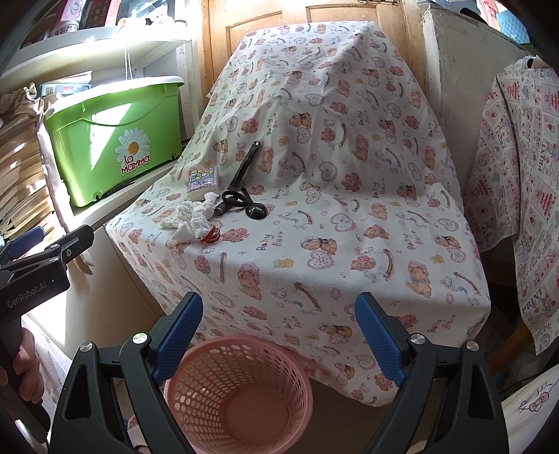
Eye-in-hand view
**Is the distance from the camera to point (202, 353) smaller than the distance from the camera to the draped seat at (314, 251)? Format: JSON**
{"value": false}

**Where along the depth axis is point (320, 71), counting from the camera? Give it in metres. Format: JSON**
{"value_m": 0.327}

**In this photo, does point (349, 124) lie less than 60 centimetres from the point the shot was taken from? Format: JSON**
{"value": true}

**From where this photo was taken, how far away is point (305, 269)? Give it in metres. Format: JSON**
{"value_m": 0.194}

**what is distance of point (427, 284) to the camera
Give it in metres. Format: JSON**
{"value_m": 0.161}

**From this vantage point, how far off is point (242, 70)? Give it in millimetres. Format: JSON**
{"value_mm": 421}

